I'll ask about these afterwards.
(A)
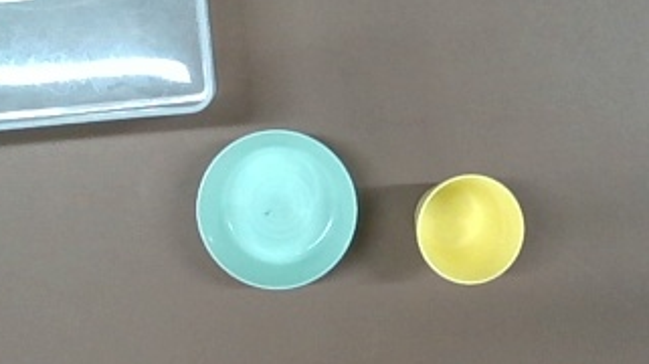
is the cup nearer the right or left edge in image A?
Right
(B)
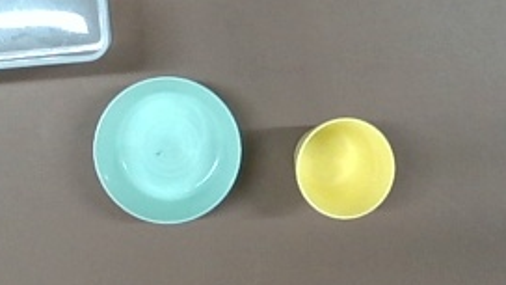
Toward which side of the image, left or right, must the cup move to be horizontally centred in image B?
Left
